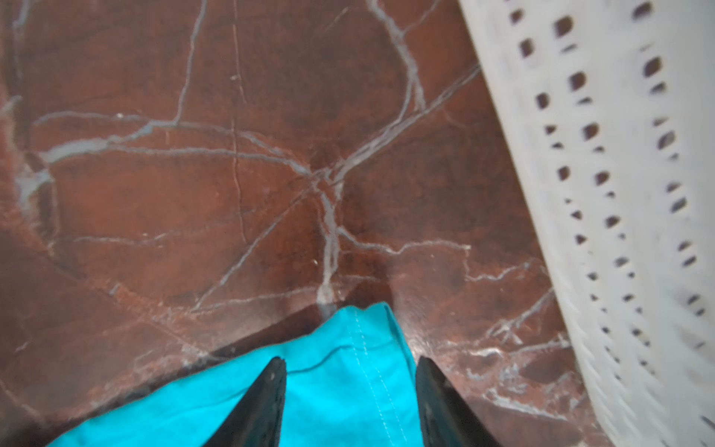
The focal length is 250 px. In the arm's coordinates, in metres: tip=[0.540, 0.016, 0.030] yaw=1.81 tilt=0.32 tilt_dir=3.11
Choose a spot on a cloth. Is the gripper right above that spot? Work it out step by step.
Cloth: at (351, 398)
Where the gripper would land: (343, 344)
Offset right in the picture ≈ 0.004 m
Offset up in the picture ≈ -0.026 m
Picture right, in the arm's axes = (cos(yaw), sin(yaw)) = (cos(1.81), sin(1.81)) = (-0.237, 0.972)
Picture up, in the arm's axes = (-sin(yaw), cos(yaw)) = (-0.972, -0.237)
Move = offset right × picture right + offset up × picture up = 0.004 × (-0.237, 0.972) + (-0.026) × (-0.972, -0.237) = (0.024, 0.010) m
Goal = tip + move = (0.540, 0.016) + (0.024, 0.010) = (0.564, 0.026) m
Length of the move = √(0.024² + 0.010²) = 0.026 m
Lined up (within 0.02 m)? 0.026 ≥ 0.02, so no
